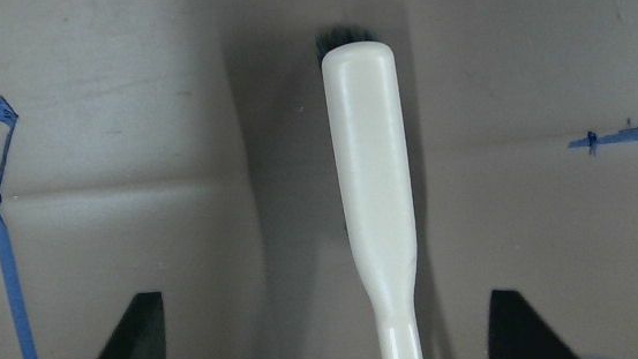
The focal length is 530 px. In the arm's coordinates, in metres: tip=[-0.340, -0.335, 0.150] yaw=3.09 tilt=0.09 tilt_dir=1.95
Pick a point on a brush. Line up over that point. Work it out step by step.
Brush: at (359, 68)
Going straight down, the gripper lands at: (299, 145)
Gap right in the image ≈ 0.028 m
Gap up in the image ≈ 0.056 m
Image right, in the arm's axes = (cos(yaw), sin(yaw)) = (cos(3.09), sin(3.09)) = (-0.999, 0.052)
Image up, in the arm's axes = (-sin(yaw), cos(yaw)) = (-0.052, -0.999)
Move = gap right × image right + gap up × image up = 0.028 × (-0.999, 0.052) + 0.056 × (-0.052, -0.999) = (-0.031, -0.054) m
Goal = tip + move = (-0.340, -0.335) + (-0.031, -0.054) = (-0.371, -0.389) m
Distance to move = √((-0.031)² + (-0.054)²) = 0.062 m
Lined up to begin with (within 0.02 m)? 0.062 ≥ 0.02, so no
